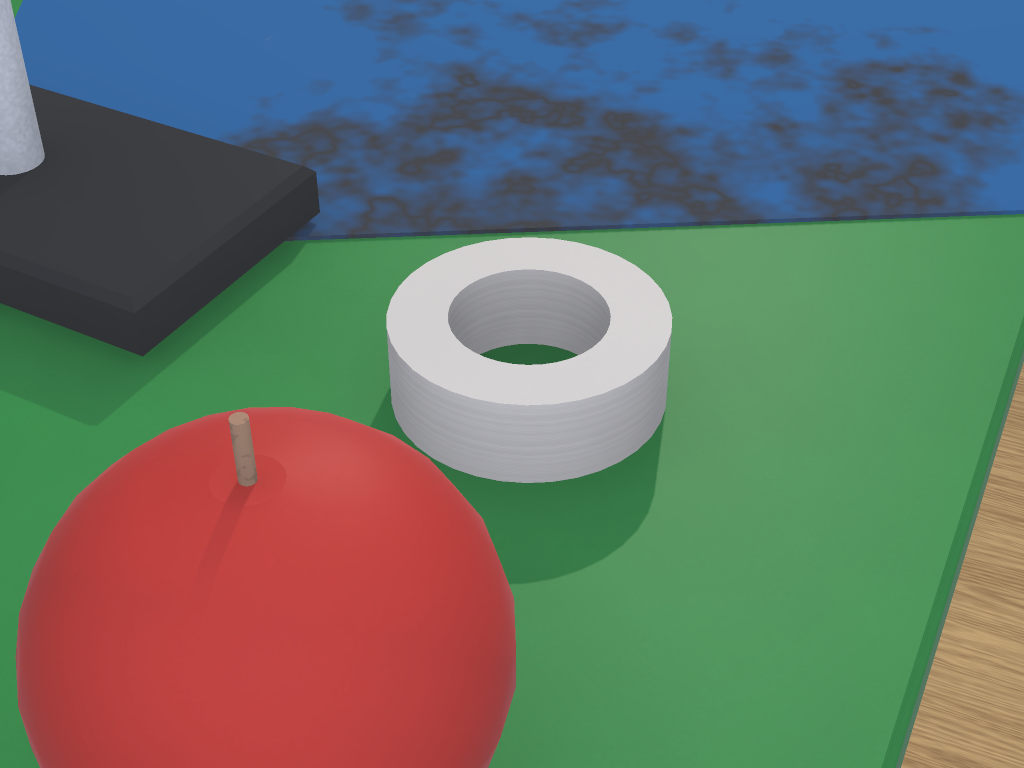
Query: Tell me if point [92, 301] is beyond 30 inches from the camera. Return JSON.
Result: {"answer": false}
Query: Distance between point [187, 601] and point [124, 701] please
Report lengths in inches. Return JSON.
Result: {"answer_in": 0.6}
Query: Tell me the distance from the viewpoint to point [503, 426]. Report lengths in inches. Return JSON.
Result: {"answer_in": 11.0}
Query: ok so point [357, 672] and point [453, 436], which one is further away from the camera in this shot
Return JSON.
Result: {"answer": "point [453, 436]"}
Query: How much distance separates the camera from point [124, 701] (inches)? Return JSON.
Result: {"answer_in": 7.1}
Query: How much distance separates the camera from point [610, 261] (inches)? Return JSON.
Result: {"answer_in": 12.3}
